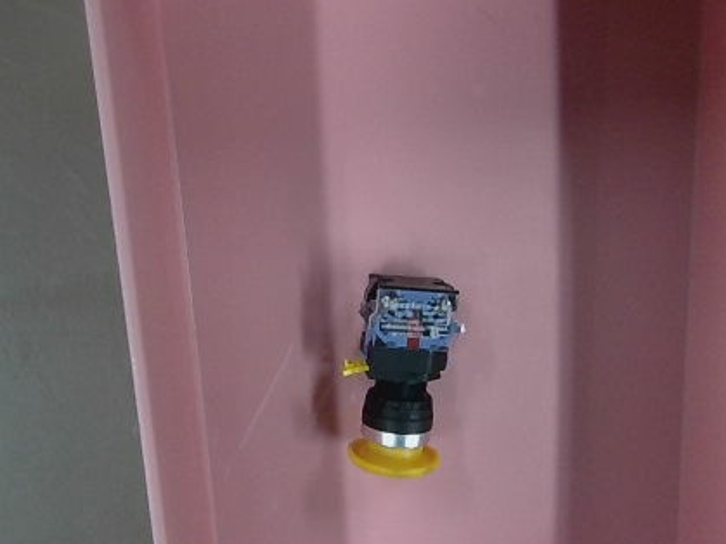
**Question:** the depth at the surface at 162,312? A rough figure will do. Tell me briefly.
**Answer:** Estimated at 10 inches.

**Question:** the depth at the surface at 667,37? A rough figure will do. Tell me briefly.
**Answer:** Estimated at 13 inches.

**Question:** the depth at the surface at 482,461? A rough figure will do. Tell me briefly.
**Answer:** Estimated at 14 inches.

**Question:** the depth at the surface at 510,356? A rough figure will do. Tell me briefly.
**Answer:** Estimated at 14 inches.

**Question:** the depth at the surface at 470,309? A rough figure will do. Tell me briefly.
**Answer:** Estimated at 13 inches.

